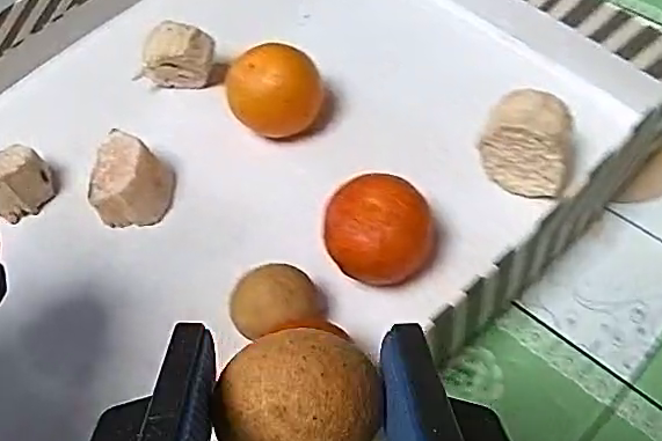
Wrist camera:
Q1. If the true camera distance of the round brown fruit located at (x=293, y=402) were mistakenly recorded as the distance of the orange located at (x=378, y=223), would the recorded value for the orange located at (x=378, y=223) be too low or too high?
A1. too low

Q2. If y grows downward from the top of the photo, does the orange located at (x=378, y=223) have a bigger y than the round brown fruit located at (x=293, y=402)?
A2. no

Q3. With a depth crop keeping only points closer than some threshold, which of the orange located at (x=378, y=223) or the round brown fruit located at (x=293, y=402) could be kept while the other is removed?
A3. the round brown fruit

